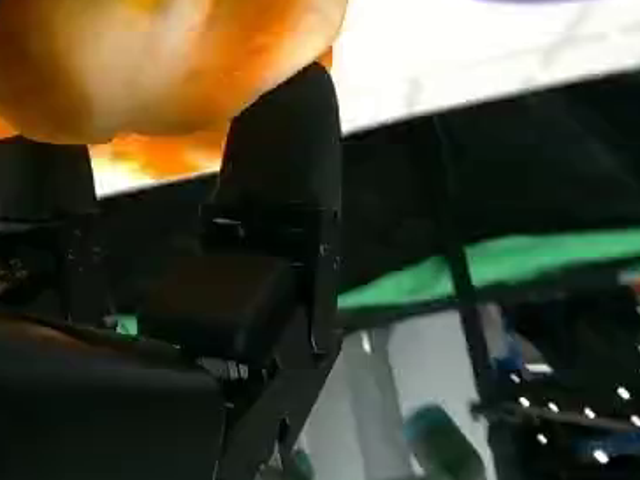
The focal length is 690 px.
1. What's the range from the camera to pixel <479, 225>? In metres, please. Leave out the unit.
0.843
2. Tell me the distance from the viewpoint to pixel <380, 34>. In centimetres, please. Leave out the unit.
35.7
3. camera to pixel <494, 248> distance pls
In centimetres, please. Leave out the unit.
86.1
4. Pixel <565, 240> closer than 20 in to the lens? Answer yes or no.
no
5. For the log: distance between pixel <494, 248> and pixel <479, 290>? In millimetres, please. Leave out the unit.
190
